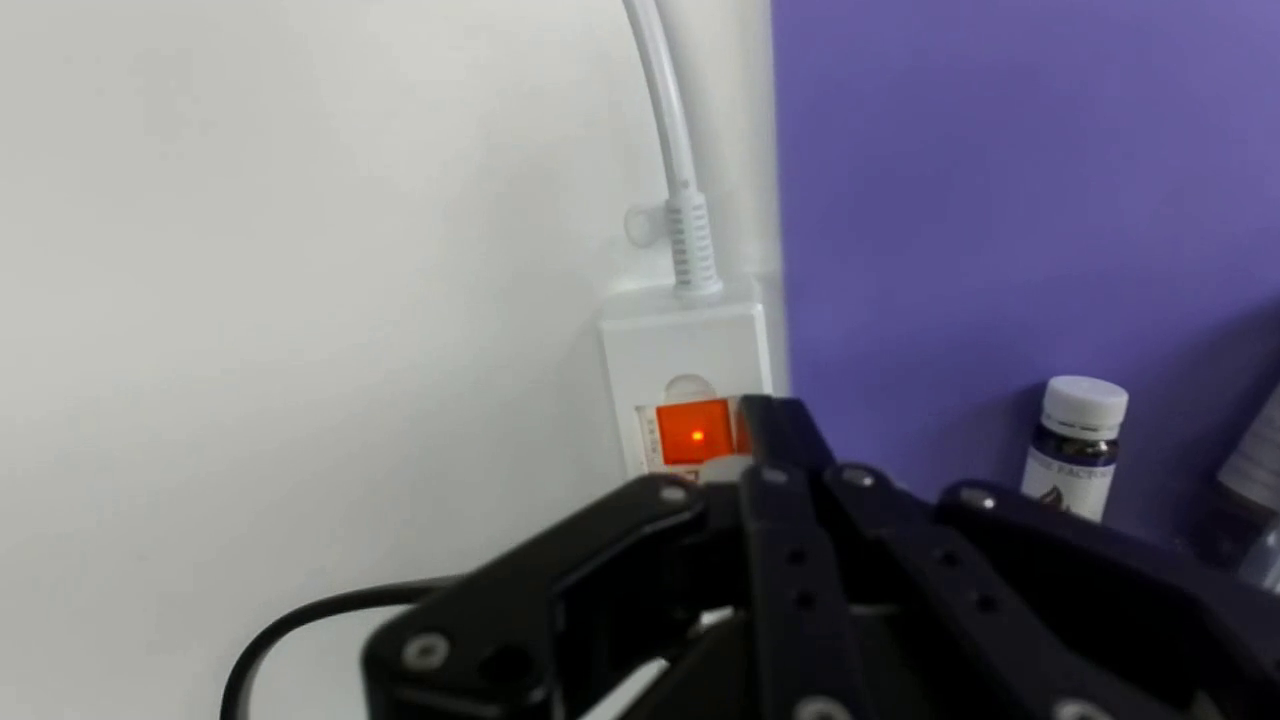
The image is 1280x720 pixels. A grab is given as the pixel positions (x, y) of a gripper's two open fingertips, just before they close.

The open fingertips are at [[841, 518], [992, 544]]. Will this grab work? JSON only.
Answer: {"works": false, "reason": "misses"}

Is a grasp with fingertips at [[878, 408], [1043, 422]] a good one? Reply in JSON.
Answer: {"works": false, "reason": "finger_hits_object"}

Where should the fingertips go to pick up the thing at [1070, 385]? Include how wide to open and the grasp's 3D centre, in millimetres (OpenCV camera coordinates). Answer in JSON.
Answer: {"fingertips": [[994, 420], [1133, 436]], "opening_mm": 44, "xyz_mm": [136, 21, 239]}

